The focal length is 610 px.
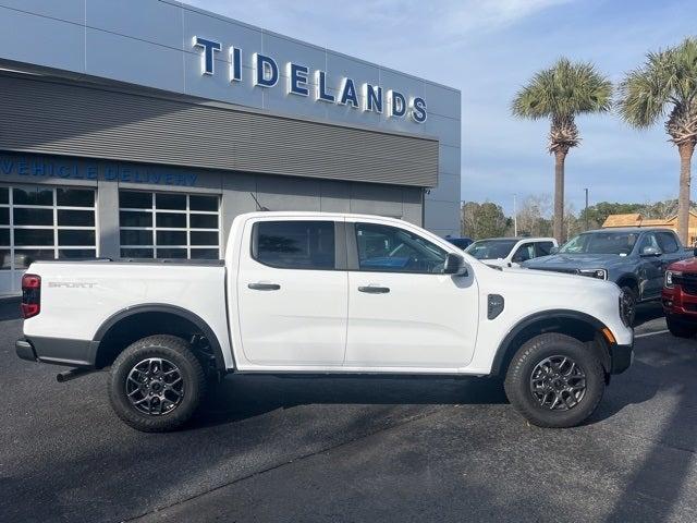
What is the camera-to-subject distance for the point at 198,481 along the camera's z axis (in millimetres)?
4215

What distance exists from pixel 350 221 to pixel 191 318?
1630mm

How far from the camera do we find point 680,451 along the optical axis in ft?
15.5

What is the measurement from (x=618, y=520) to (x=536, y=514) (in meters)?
0.47

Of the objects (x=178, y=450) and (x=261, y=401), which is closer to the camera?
(x=178, y=450)

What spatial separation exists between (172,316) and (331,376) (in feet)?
4.89

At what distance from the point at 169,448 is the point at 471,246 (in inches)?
464

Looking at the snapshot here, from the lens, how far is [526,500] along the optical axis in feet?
12.9

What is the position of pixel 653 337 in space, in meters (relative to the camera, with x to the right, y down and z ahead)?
(4.89, 1.21, 9.70)

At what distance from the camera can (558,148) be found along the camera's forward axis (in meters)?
24.3

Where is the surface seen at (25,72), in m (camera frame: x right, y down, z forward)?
(-8.66, -5.07, 16.23)

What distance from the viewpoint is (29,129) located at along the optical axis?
53.1ft

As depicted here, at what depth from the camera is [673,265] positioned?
9375mm

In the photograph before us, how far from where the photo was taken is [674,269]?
921 cm

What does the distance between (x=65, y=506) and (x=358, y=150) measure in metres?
20.5

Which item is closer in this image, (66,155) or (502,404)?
(502,404)

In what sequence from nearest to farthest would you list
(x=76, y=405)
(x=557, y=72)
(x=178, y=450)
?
(x=178, y=450), (x=76, y=405), (x=557, y=72)

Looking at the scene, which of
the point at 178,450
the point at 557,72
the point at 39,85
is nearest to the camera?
the point at 178,450

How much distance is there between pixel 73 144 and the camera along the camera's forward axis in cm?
1678

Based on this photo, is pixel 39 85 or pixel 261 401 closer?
pixel 261 401

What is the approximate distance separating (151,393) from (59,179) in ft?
45.1

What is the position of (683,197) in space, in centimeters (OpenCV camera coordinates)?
(1113, -212, 2012)

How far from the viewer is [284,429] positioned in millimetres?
5266
